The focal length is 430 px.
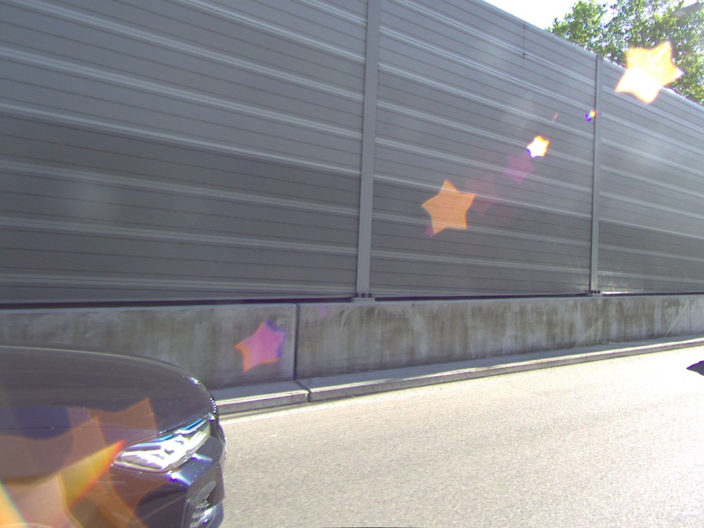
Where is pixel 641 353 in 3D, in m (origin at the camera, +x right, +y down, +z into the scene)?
(5.14, 1.52, 7.40)

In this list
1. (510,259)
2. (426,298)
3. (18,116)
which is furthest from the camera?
(510,259)

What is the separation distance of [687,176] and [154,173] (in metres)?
11.2

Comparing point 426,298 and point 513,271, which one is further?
point 513,271

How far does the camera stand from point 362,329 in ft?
18.4

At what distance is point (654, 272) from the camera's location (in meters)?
9.17

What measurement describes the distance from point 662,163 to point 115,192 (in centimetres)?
1056

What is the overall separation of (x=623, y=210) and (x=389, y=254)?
572 cm

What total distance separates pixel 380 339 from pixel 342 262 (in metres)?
1.11

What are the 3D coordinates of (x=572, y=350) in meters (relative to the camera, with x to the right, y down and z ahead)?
(3.64, 1.37, 6.93)

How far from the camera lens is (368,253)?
5879 mm

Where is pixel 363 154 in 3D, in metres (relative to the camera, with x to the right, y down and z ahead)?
(0.16, -1.41, 5.83)

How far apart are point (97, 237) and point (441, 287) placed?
4.41m

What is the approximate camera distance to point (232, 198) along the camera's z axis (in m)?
5.11

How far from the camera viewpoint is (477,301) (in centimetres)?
651

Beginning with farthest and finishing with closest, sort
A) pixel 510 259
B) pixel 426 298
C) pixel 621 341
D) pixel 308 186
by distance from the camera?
1. pixel 621 341
2. pixel 510 259
3. pixel 426 298
4. pixel 308 186

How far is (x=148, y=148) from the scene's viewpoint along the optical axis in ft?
15.3

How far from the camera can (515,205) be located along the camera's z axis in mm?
7171

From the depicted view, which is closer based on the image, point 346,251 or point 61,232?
point 61,232

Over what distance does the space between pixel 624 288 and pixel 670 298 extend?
5.00 feet

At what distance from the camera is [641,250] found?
29.1 ft

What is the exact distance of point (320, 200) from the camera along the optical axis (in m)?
5.59

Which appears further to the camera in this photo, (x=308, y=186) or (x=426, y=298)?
(x=426, y=298)
